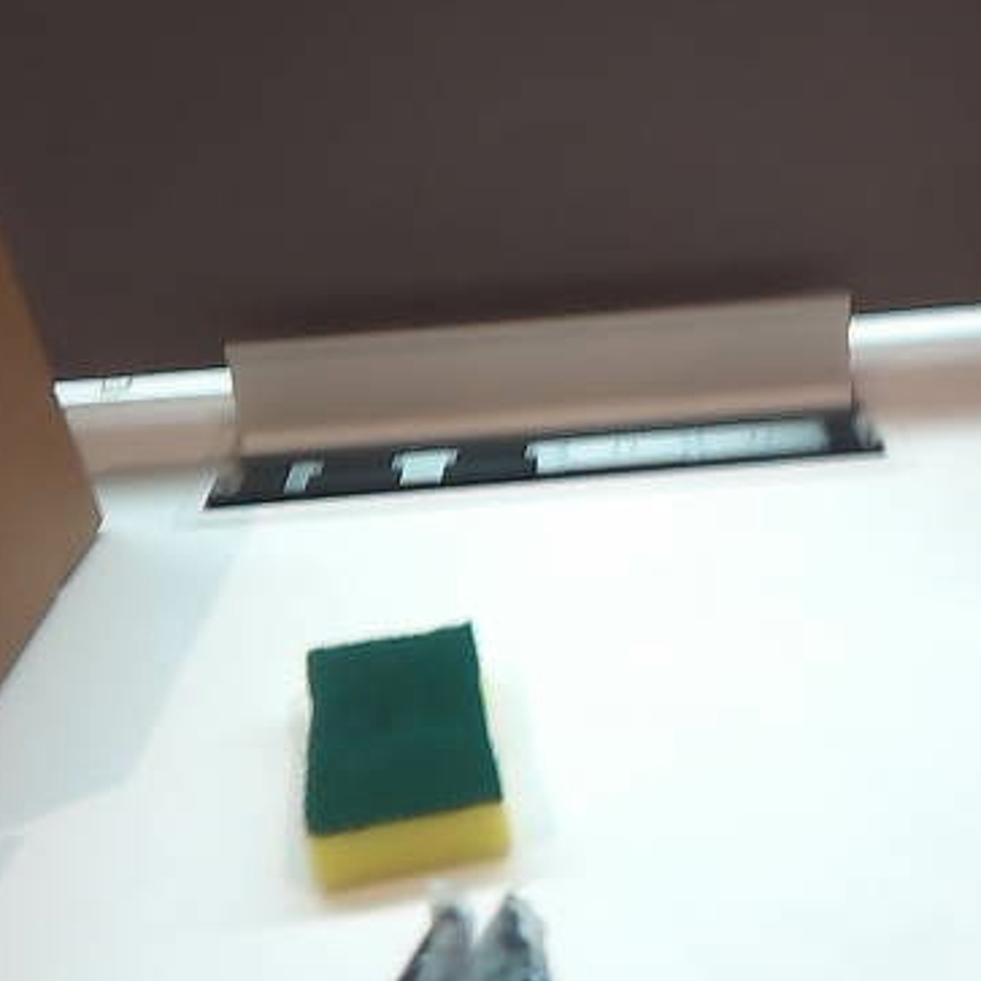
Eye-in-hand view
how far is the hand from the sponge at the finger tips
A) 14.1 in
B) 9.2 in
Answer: A) 14.1 in
